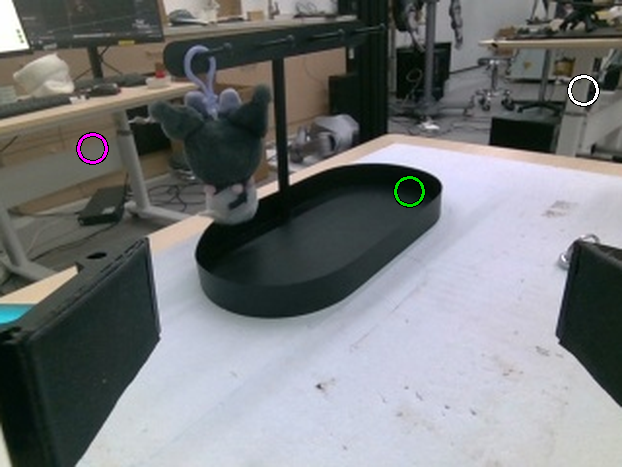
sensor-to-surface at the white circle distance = 1.76 m
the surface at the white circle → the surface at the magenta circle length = 2.10 m
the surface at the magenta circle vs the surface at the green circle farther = the surface at the magenta circle
